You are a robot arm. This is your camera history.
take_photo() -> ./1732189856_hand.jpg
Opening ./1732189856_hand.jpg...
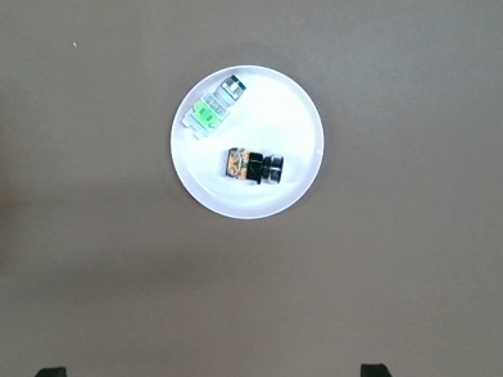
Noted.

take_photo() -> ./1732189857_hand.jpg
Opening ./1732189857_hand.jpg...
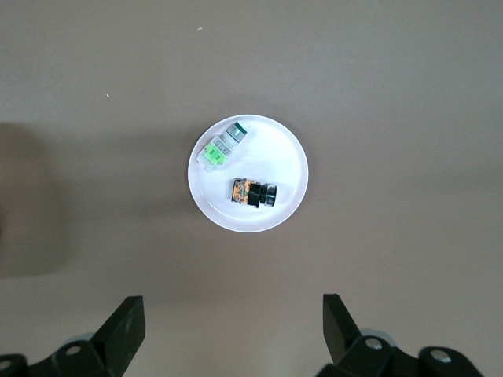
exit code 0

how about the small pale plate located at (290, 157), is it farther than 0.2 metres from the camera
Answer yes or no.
yes
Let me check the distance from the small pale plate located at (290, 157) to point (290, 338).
0.338 metres
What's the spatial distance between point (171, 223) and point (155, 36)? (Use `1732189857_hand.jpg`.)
0.283 metres
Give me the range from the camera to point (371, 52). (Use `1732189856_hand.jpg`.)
0.601 metres
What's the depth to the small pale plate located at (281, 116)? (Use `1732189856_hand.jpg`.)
0.609 metres
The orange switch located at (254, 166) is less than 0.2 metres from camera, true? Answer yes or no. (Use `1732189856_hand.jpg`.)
no
